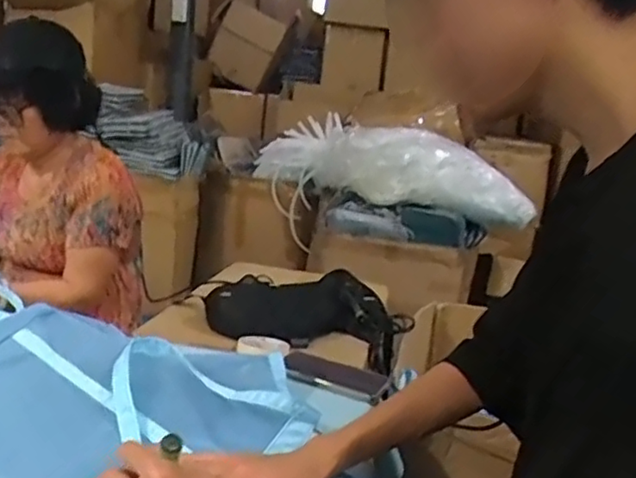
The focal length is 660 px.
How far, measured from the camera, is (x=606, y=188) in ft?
1.789

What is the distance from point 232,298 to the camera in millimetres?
1205

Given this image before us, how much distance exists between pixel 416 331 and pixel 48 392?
93.6 cm

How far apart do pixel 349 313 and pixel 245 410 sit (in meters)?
0.471

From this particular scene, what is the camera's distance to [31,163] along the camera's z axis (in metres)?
1.264

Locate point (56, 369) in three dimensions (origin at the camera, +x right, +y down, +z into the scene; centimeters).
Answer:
(-28.9, 14.4, 73.5)

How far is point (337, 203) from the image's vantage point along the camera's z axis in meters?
2.628

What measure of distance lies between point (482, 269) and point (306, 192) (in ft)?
2.743

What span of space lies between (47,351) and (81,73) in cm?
67.7

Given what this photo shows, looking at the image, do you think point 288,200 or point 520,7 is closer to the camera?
point 520,7

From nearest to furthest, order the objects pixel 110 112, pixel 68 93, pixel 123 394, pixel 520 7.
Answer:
pixel 520 7, pixel 123 394, pixel 68 93, pixel 110 112

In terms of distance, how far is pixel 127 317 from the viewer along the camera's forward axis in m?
1.378

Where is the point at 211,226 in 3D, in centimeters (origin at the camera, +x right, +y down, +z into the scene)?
(-46.8, -5.5, 292.3)

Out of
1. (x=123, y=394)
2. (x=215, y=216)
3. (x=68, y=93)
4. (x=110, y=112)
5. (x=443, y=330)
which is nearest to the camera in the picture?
(x=123, y=394)

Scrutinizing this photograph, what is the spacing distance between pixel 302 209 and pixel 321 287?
5.152ft

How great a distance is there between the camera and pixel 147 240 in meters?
2.842

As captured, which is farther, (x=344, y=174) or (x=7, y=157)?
(x=344, y=174)

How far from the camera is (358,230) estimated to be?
2493 mm

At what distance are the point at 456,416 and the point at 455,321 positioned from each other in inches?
30.24

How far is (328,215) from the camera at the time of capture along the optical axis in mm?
2698

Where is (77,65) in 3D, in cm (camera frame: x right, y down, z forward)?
(-45.0, -32.4, 124.2)

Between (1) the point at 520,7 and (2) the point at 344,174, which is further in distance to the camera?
(2) the point at 344,174

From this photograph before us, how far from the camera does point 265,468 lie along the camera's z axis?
0.655 meters
